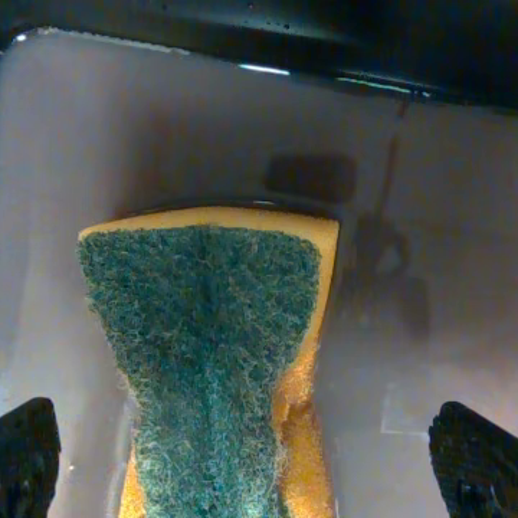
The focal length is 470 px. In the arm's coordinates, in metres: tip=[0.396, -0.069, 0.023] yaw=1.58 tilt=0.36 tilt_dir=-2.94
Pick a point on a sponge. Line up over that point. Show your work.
Sponge: pixel (207, 275)
Spot straight below the gripper: (241, 425)
Gap right in the image ≈ -0.007 m
Gap up in the image ≈ 0.030 m
Image right, in the arm's axes = (cos(yaw), sin(yaw)) = (cos(1.58), sin(1.58)) = (-0.009, 1.000)
Image up, in the arm's axes = (-sin(yaw), cos(yaw)) = (-1.000, -0.009)
Move = gap right × image right + gap up × image up = -0.007 × (-0.009, 1.000) + 0.030 × (-1.000, -0.009) = (-0.030, -0.007) m
New position = tip + move = (0.396, -0.069) + (-0.030, -0.007) = (0.366, -0.076) m
Distance to move = √((-0.030)² + (-0.007)²) = 0.031 m
Lined up already (within 0.02 m)? 0.031 ≥ 0.02, so no
